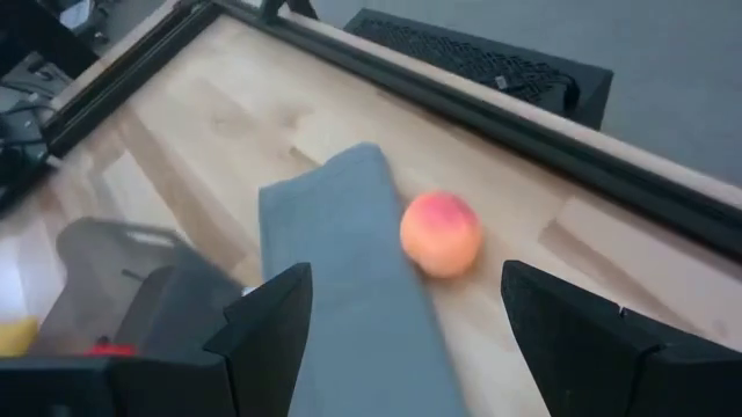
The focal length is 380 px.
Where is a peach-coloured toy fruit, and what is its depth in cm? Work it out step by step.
Pixel: (438, 229)
Edges: (411, 204), (471, 263)
Span in the image = sqrt((471 - 411)**2 + (263 - 204)**2) = 84 px
Actual span ~ 5.2 cm
Depth = focal length * actual span / span in the image = 380 * 5.2 / 84 = 23.5 cm
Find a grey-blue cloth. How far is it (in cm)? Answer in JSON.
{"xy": [377, 371], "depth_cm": 22.7}
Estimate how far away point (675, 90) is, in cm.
118.6
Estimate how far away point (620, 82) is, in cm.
126.5
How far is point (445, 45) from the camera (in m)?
0.769
